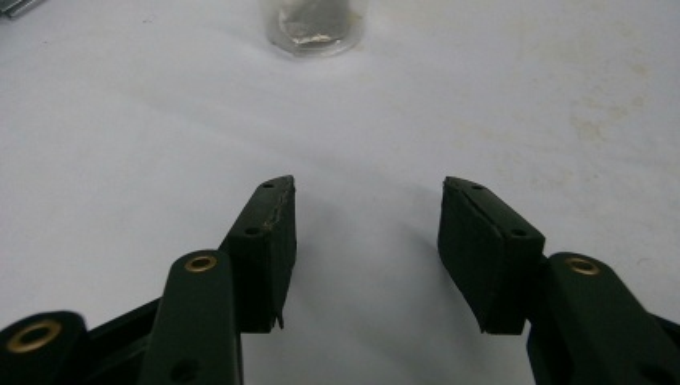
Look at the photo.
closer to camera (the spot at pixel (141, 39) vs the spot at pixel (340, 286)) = the spot at pixel (340, 286)
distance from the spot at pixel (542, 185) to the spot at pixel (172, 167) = 135 millimetres
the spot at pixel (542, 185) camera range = 124 millimetres
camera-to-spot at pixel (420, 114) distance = 142 millimetres
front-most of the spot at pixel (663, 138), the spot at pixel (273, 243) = the spot at pixel (273, 243)
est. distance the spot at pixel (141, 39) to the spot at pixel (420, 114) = 139 millimetres
